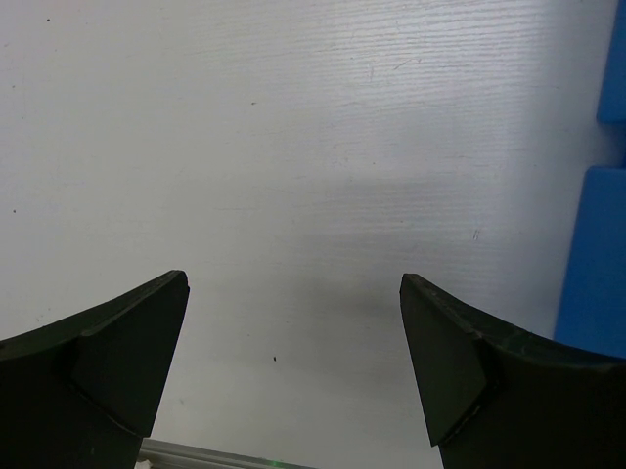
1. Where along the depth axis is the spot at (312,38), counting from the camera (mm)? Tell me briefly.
About 245 millimetres.
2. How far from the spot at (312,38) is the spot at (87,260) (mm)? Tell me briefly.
approx 262 millimetres
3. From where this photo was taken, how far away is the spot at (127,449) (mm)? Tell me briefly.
Maybe 103 millimetres.
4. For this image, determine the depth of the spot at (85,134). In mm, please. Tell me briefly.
It's about 306 millimetres away.
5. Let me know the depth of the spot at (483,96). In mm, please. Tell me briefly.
Approximately 228 millimetres.
